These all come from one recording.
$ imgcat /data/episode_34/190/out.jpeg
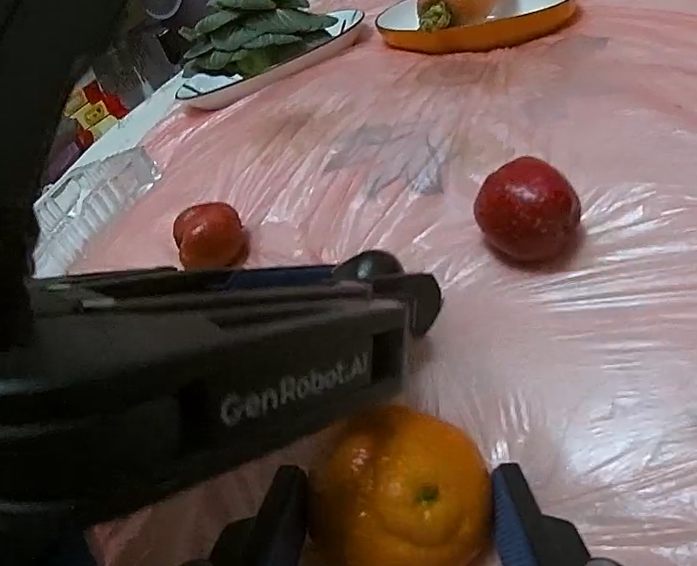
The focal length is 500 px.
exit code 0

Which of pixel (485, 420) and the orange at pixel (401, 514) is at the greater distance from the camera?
Pixel (485, 420).
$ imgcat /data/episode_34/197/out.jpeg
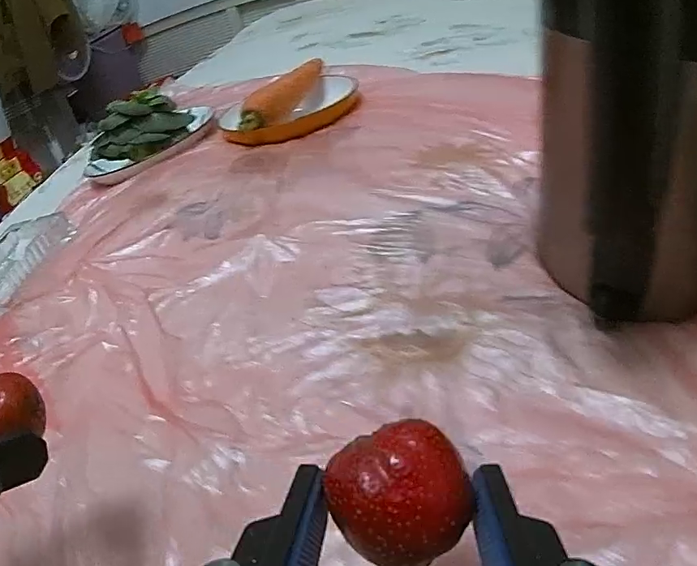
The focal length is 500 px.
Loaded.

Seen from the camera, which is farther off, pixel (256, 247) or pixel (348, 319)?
Pixel (256, 247).
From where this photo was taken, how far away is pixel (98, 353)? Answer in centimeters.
31 centimetres.
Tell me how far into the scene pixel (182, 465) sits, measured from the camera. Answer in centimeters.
22 centimetres.
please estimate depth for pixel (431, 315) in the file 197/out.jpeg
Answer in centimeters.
27 centimetres.
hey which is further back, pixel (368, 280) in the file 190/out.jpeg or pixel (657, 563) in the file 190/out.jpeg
Pixel (368, 280) in the file 190/out.jpeg.
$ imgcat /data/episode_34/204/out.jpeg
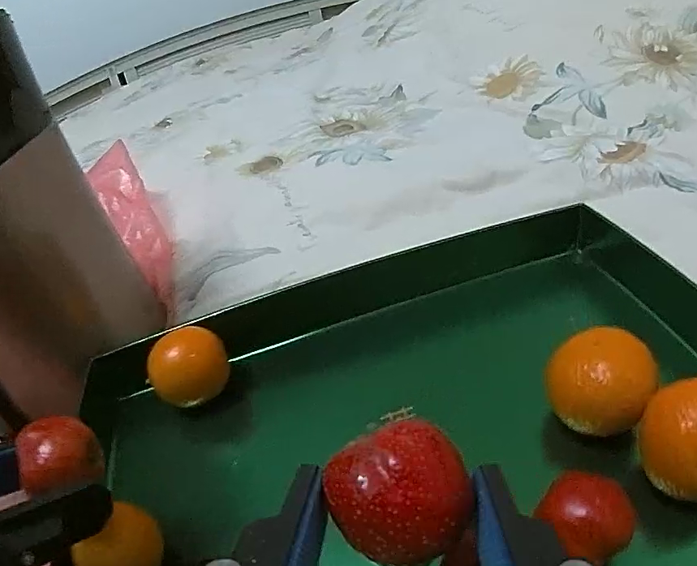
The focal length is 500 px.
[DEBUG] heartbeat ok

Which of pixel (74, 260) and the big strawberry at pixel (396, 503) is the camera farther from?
Pixel (74, 260).
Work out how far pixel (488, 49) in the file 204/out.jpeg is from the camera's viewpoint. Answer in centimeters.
56 centimetres.
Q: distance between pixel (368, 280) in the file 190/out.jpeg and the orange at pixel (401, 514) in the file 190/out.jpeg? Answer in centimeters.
7 centimetres.
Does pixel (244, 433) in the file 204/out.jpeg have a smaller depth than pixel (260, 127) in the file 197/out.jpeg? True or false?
True.
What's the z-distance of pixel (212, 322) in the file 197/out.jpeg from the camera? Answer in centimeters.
31 centimetres.
